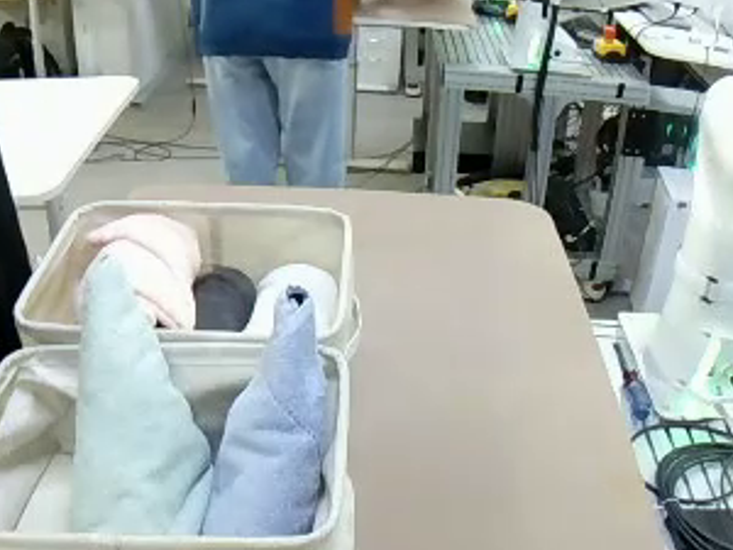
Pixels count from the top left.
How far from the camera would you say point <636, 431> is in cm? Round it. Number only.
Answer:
105
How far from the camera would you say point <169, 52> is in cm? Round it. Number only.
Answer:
425
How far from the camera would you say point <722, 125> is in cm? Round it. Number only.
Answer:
96
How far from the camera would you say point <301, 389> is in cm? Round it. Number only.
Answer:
62
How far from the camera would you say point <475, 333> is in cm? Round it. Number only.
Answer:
96
